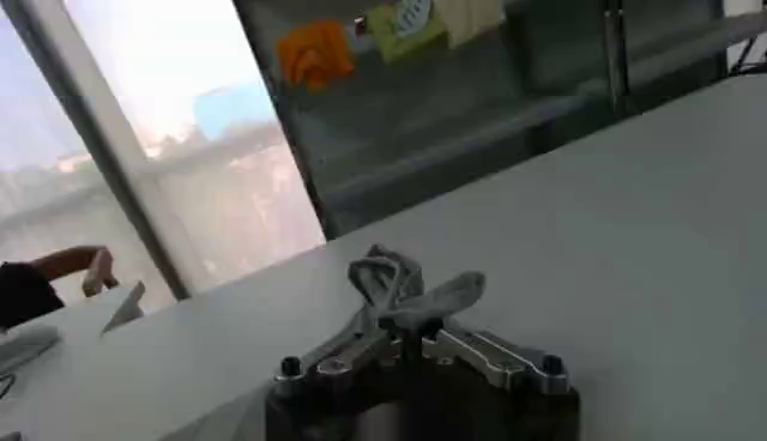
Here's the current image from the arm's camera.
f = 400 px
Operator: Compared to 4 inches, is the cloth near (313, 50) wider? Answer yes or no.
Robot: yes
